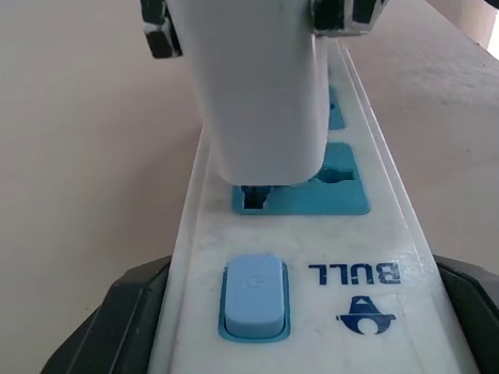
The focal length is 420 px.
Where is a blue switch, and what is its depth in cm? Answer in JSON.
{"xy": [255, 287], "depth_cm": 8.2}
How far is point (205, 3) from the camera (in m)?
0.065
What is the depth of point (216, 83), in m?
0.075
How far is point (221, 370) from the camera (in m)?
0.072
